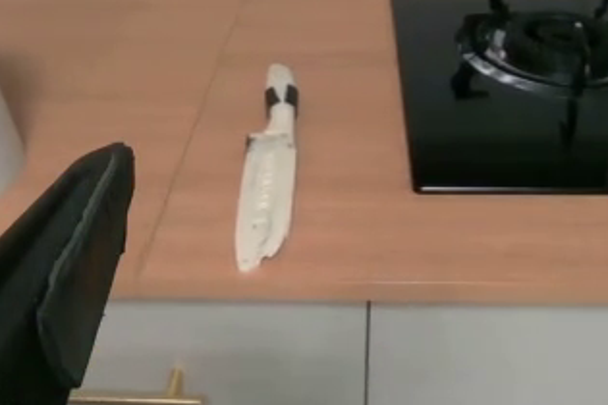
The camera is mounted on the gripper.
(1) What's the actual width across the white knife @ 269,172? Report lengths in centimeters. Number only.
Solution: 3.7
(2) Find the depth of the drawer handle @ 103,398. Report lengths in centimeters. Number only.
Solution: 54.8
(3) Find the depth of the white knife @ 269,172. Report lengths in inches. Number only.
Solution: 19.0
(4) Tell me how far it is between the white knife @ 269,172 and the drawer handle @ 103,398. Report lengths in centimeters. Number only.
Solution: 25.6
